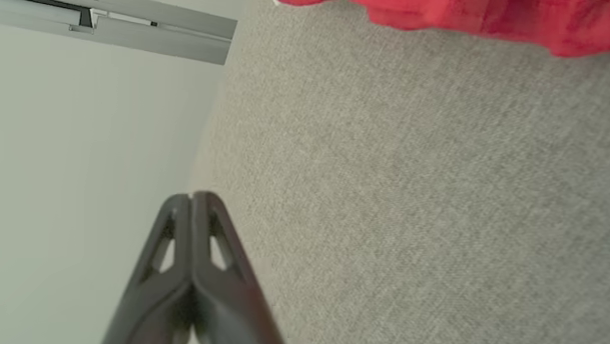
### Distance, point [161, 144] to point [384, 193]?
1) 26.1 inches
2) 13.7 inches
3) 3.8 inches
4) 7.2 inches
1) 26.1 inches

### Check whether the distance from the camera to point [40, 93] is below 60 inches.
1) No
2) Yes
2) Yes

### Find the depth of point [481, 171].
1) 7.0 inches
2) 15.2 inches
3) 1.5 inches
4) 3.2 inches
1) 7.0 inches

